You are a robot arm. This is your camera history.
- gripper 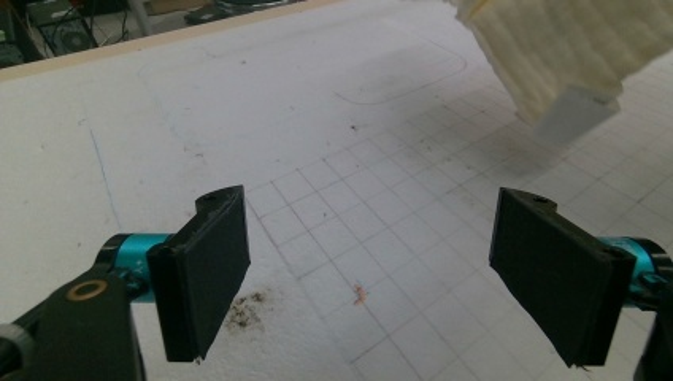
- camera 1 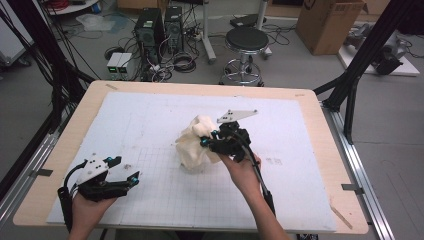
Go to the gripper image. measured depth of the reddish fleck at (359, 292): 171 millimeters
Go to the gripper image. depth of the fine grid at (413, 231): 197 millimeters
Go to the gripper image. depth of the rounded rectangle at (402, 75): 324 millimeters
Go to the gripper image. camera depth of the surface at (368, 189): 220 millimeters
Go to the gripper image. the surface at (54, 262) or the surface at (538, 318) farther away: the surface at (54, 262)
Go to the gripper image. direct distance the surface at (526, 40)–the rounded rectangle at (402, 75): 137 millimeters
